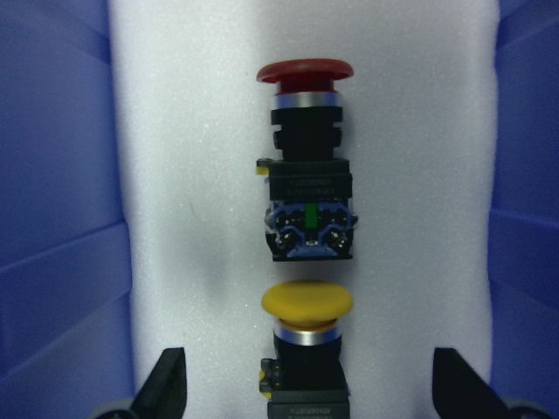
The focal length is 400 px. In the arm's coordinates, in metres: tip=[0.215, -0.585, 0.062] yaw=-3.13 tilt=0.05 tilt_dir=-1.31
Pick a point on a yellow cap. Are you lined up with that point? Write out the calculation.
Yellow cap: at (309, 303)
Spot straight below the gripper: (312, 353)
Offset right in the image ≈ -0.001 m
Offset up in the image ≈ 0.020 m
Image right, in the arm's axes = (cos(yaw), sin(yaw)) = (cos(-3.13), sin(-3.13)) = (-1.000, -0.012)
Image up, in the arm's axes = (-sin(yaw), cos(yaw)) = (0.012, -1.000)
Move = offset right × image right + offset up × image up = -0.001 × (-1.000, -0.012) + 0.020 × (0.012, -1.000) = (0.001, -0.020) m
Goal = tip + move = (0.215, -0.585) + (0.001, -0.020) = (0.216, -0.605) m
Distance to move = √(0.001² + (-0.020)²) = 0.02002 m
Lined up (within 0.02 m)? 0.02002 ≥ 0.02, so no
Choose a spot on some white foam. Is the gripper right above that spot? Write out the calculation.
White foam: at (195, 130)
Spot straight below the gripper: (312, 353)
Offset right in the image ≈ -0.051 m
Offset up in the image ≈ 0.094 m
Image right, in the arm's axes = (cos(yaw), sin(yaw)) = (cos(-3.13), sin(-3.13)) = (-1.000, -0.012)
Image up, in the arm's axes = (-sin(yaw), cos(yaw)) = (0.012, -1.000)
Move = offset right × image right + offset up × image up = -0.051 × (-1.000, -0.012) + 0.094 × (0.012, -1.000) = (0.052, -0.093) m
Goal = tip + move = (0.215, -0.585) + (0.052, -0.093) = (0.267, -0.678) m
Distance to move = √(0.052² + (-0.093)²) = 0.107 m
Lined up (within 0.02 m)? 0.107 ≥ 0.02, so no
